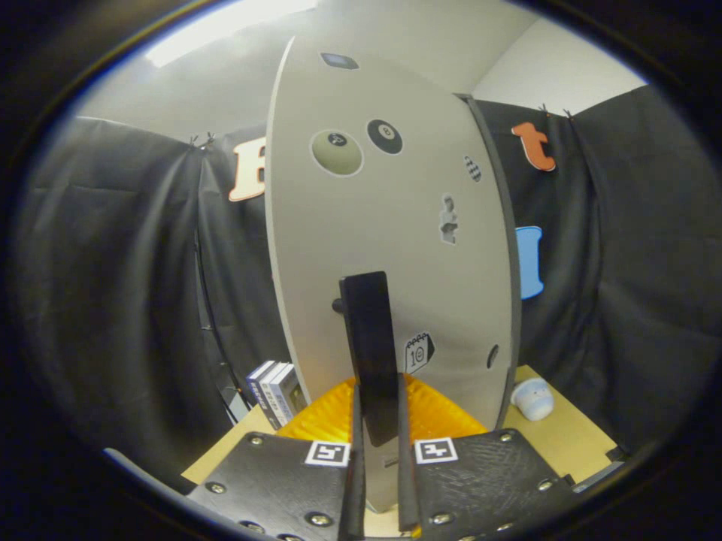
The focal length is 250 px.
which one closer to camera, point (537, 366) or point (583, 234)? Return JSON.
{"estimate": "point (583, 234)"}

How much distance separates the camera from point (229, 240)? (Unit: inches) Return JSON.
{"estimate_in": 33.3}

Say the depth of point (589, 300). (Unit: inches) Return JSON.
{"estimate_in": 28.3}

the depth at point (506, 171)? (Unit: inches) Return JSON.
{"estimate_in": 28.7}

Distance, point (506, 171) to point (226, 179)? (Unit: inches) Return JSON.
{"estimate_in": 43.0}

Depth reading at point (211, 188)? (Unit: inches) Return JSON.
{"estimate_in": 33.3}

